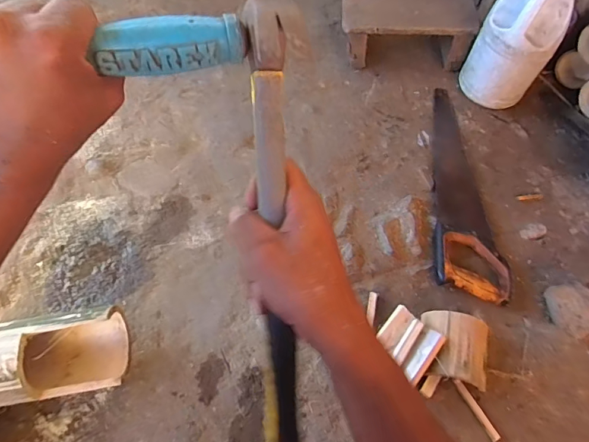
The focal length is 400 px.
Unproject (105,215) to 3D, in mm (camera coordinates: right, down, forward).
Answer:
(-359, -11, 800)

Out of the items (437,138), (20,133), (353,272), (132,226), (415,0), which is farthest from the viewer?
(415,0)

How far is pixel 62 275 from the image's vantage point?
0.743 m

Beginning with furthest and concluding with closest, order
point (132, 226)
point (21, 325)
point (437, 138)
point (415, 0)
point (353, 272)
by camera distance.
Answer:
point (415, 0), point (437, 138), point (132, 226), point (353, 272), point (21, 325)

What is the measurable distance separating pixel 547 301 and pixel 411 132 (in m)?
0.437

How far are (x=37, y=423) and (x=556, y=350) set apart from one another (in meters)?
0.801

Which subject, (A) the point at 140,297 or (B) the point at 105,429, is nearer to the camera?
(B) the point at 105,429

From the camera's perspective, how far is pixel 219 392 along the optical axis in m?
0.631

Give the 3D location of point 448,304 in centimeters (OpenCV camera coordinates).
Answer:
(27.1, 14.6, 70.0)

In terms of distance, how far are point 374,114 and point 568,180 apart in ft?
1.437

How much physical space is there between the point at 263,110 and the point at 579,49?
949mm

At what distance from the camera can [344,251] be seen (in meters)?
0.727

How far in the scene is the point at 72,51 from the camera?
0.217m

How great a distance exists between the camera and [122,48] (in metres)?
0.232

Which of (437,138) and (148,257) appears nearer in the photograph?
(148,257)

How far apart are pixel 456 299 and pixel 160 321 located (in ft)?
1.682

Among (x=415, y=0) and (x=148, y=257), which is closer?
(x=148, y=257)

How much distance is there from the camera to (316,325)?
0.252 meters

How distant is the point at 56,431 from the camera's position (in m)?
0.619

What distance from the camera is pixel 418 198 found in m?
0.796

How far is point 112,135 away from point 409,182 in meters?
0.651

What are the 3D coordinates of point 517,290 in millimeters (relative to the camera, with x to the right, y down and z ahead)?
(399, 125, 704)

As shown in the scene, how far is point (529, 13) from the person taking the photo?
0.720 m
